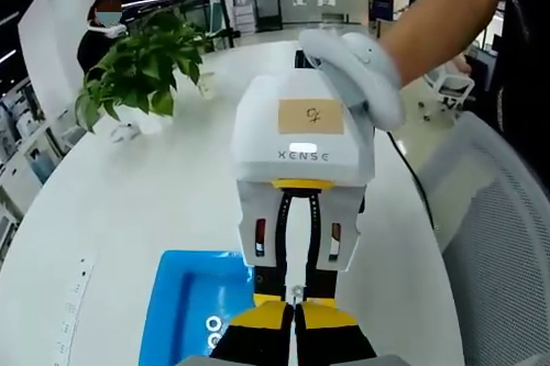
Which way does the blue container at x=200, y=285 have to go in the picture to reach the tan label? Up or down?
Up
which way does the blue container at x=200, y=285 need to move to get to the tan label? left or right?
Right
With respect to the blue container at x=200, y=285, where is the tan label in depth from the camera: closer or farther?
Closer
